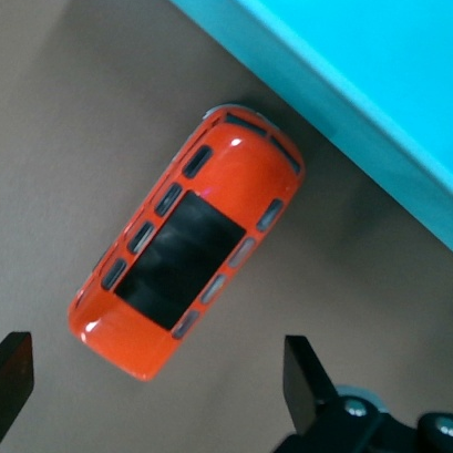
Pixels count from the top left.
| bus pixel | (185, 240) |
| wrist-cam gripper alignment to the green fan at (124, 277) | not in this picture |
